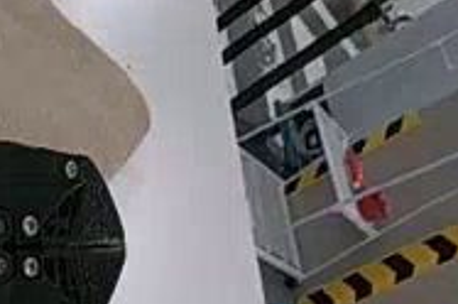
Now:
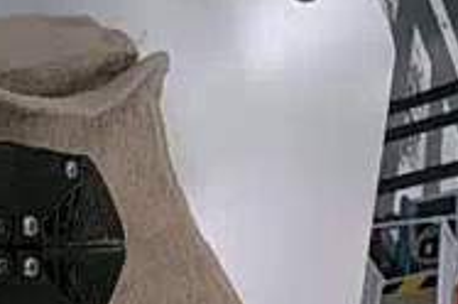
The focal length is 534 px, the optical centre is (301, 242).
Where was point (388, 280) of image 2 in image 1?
[286, 181]
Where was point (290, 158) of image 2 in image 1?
[126, 0]
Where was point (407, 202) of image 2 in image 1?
[281, 105]
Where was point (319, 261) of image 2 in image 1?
[181, 80]
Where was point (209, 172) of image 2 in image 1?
[59, 7]
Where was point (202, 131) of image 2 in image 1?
out of view
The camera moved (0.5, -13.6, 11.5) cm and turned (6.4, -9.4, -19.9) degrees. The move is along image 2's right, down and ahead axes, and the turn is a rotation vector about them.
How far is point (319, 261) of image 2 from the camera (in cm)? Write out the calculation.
In image 1: (181, 80)
Lens distortion: small
With the camera's turn undone = (181, 80) rotated by (-6.4, 9.4, 19.9) degrees = (320, 129)
Shift in y = 129 - 261 = -132 px
Pixels from centre = 129 - 242 = -113 px
Depth = (focal length * move down - pixels from centre * move ahead) / shift = (534 * (-13.6) - (-113) * 11.5) / (-132) = (-7262.4 - (-1299.5)) / (-132) = -5962.9 / (-132) = 45.2 cm
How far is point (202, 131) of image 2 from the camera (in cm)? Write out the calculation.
In image 1: out of view, so can't triangulate
Depth by eye: about 34.6 cm
